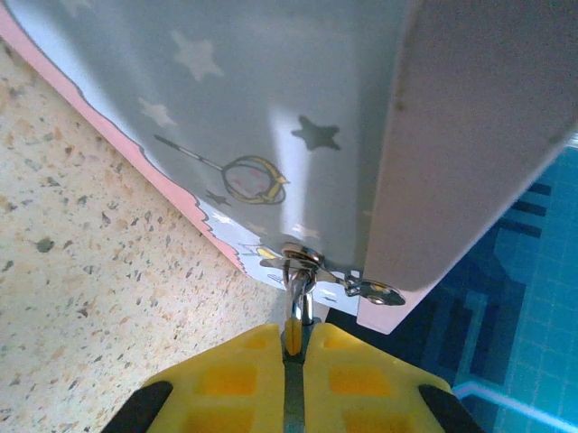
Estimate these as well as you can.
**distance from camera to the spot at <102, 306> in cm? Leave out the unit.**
9.7

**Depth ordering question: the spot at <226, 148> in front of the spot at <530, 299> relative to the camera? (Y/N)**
Y

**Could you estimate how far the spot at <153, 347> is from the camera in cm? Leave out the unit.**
12.7

